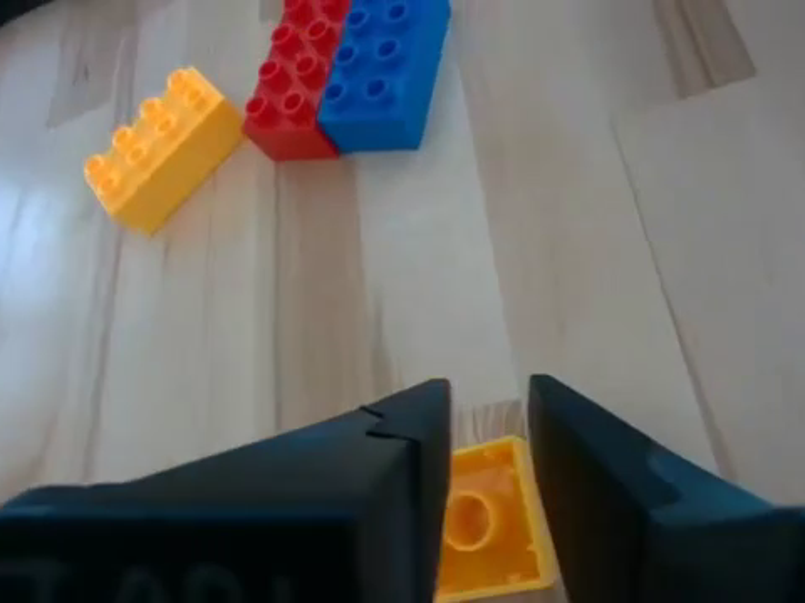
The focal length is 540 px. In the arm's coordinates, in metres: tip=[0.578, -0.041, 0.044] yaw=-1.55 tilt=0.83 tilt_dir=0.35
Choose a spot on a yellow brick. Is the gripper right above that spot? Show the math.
Yellow brick: at (487, 520)
Where the gripper would land: (527, 435)
Gap right in the picture ≈ -0.010 m
Gap up in the picture ≈ -0.021 m
Picture right, in the arm's axes = (cos(yaw), sin(yaw)) = (cos(-1.55), sin(-1.55)) = (0.021, -1.000)
Picture up, in the arm's axes = (-sin(yaw), cos(yaw)) = (1.000, 0.021)
Move = gap right × picture right + gap up × picture up = -0.010 × (0.021, -1.000) + (-0.021) × (1.000, 0.021) = (-0.021, 0.010) m
Target = tip + move = (0.578, -0.041) + (-0.021, 0.010) = (0.557, -0.031) m
Distance to move = √((-0.021)² + 0.010²) = 0.023 m
Lined up (within 0.02 m)? 0.023 ≥ 0.02, so no
